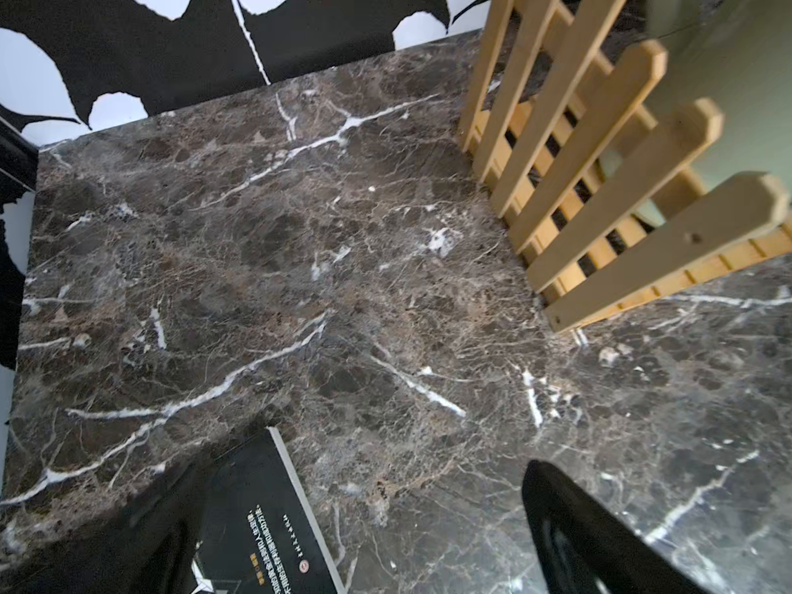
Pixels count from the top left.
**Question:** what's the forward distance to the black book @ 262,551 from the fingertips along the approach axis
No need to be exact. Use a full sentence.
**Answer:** Moving straight along its axis, the tool tip reaches the level of the black book @ 262,551 after 0.06 metres.

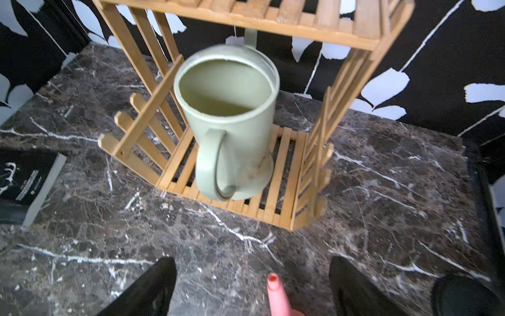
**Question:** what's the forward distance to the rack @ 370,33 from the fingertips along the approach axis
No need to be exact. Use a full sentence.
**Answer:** Moving straight along its axis, the tool tip reaches the level of the rack @ 370,33 after 0.11 metres.

